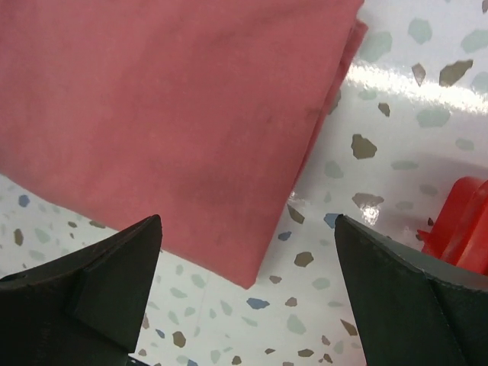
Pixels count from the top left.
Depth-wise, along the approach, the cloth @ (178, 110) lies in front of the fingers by 0.096 m.
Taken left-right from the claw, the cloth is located 0.049 m left.
